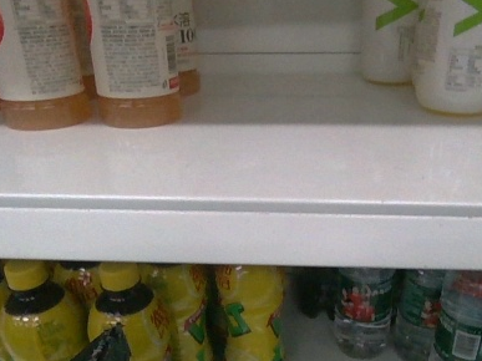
Question: How big is the gap between the gripper tips and the white shelf board seen at [316, 168]? Answer in a sentence.
Answer: Distance from the claw tips to the white shelf board seen at [316, 168] is estimated at 21.9 cm.

